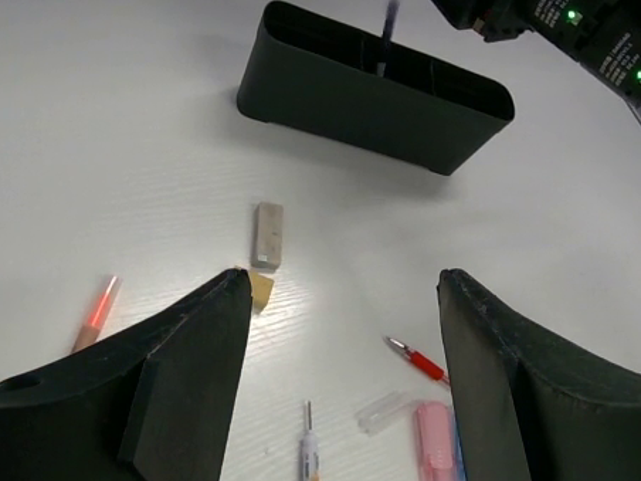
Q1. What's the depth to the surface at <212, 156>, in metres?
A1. about 0.468 m

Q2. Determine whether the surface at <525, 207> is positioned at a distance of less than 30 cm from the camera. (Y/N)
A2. N

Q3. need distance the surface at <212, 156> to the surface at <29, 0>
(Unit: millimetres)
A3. about 201 mm

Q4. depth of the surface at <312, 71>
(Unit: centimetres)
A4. about 44.0 cm

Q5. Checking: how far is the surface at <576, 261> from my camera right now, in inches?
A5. about 22.8 in

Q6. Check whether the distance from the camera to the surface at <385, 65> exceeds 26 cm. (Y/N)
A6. Y

